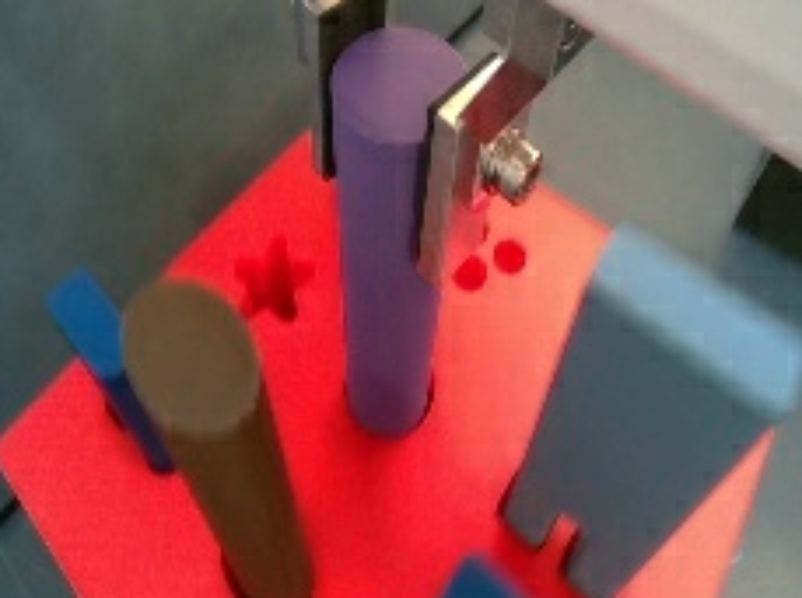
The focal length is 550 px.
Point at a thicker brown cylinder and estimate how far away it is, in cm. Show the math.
Location: (229, 435)
Edge pixels: (179, 472), (273, 425)
Apparent size = sqrt((273 - 179)^2 + (472 - 425)^2) = 105 px
True size: about 2.1 cm
Depth = focal length * true size / apparent size = 550 * 2.1 / 105 = 11.0 cm
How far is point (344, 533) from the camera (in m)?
0.194
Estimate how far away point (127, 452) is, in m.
0.211
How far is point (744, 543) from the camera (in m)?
0.236
